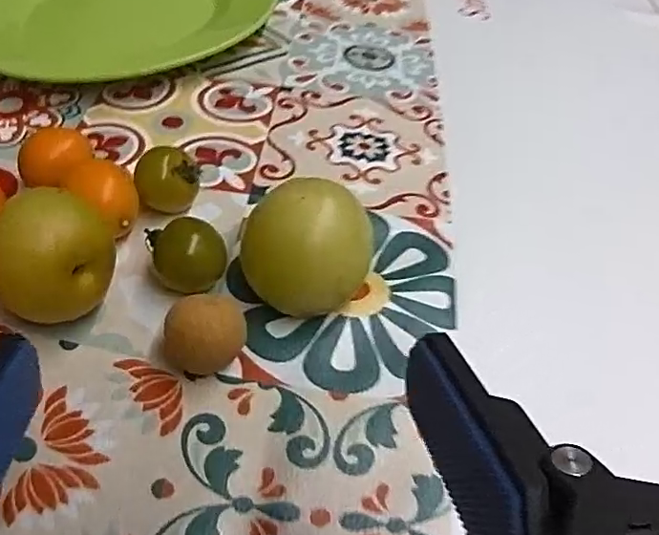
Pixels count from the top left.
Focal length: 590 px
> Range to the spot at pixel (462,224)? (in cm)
About 26.6 cm
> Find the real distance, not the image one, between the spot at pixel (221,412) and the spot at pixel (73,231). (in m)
About 0.079 m
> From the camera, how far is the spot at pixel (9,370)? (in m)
About 0.097 m
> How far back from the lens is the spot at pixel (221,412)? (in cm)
About 19.5 cm
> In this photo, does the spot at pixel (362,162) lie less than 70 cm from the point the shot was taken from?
Yes
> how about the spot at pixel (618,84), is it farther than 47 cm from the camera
No
